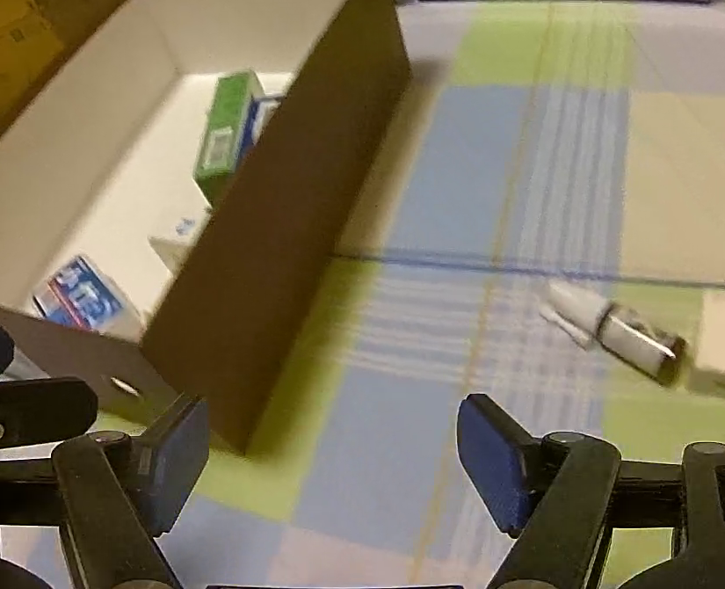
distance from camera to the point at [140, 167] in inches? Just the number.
21.1
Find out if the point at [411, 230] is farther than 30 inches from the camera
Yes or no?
No.
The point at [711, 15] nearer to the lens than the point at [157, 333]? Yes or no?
No.
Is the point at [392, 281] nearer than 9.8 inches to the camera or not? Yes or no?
No.
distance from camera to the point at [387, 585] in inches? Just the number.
11.5
